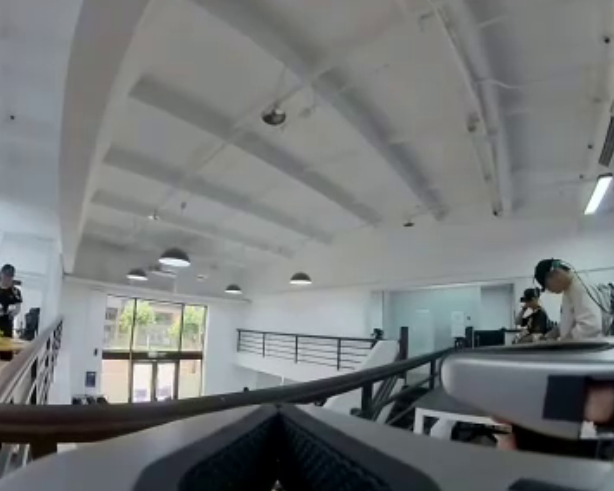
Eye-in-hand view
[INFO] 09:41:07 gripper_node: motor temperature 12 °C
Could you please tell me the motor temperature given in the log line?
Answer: The logged motor temperature is 12 °C.
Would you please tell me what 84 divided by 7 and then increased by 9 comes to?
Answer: It comes to 21.
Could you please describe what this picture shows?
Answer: It shows a bright, high-ceilinged indoor space with dark railings, hanging lamps, tall glass doors and windows, and a few people in caps near the edges.
depth from camera for point (405, 182)
Answer: 3.87 m
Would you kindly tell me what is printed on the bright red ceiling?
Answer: The ceiling is white, not red.
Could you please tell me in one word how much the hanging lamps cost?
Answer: Unknown
